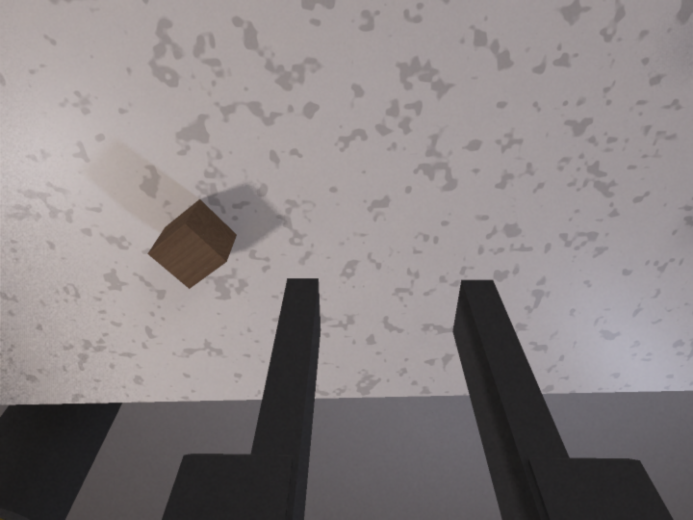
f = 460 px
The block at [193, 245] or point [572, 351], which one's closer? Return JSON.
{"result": "block at [193, 245]"}
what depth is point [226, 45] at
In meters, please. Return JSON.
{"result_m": 0.188}
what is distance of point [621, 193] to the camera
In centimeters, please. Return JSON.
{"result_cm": 22.6}
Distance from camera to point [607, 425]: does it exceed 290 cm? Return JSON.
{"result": false}
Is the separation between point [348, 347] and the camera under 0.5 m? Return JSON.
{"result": true}
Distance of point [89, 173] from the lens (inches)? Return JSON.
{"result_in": 8.5}
